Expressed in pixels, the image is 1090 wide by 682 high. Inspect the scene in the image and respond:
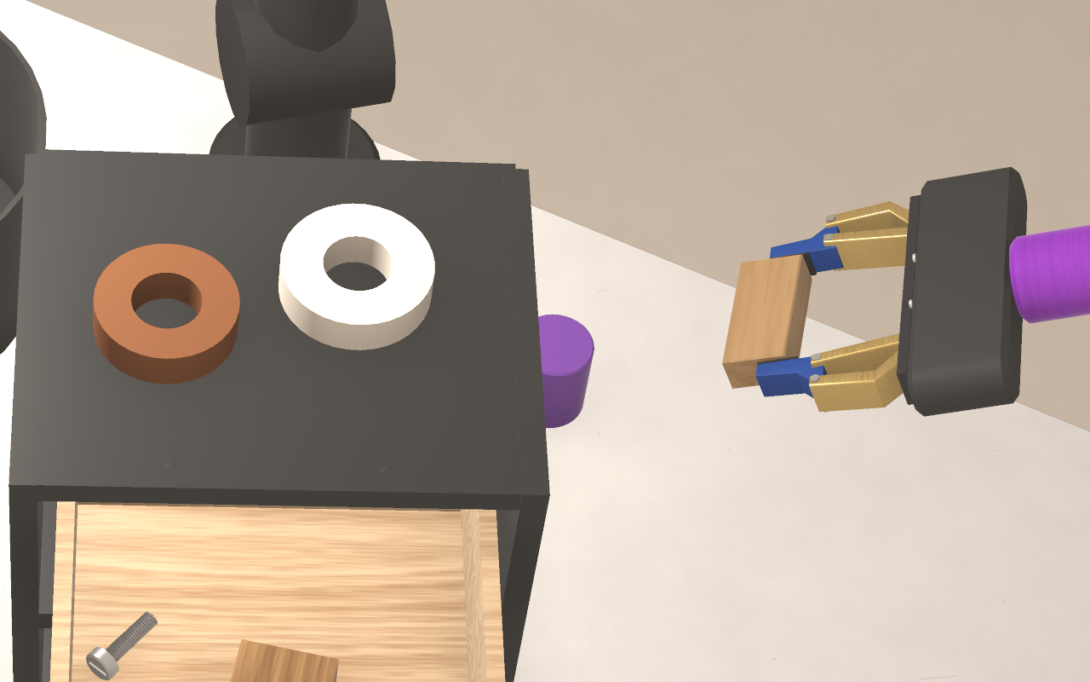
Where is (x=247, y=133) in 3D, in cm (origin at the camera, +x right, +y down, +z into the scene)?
(-16.0, -11.2, 184.7)

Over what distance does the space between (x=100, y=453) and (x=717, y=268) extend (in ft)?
4.375

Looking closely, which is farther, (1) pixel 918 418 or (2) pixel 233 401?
(1) pixel 918 418

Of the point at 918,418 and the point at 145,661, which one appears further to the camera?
the point at 918,418

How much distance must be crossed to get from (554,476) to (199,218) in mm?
292

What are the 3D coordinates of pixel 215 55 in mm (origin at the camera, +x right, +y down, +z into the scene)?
(-277, -239, 2882)

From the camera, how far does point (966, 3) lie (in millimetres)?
3016

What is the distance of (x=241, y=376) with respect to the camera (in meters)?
1.551

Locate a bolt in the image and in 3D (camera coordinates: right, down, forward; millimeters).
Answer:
[118, 648], at (-194, 140, 1562)

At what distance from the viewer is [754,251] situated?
281.7 centimetres

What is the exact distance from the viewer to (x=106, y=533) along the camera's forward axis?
5.288 feet

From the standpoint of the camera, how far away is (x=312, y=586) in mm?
1606

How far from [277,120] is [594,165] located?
106.2cm

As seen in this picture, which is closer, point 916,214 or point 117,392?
point 117,392

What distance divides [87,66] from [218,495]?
0.495m

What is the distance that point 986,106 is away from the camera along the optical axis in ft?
9.658

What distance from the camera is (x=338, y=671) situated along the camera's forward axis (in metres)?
1.580

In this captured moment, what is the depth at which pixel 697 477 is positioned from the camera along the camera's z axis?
5.960 ft
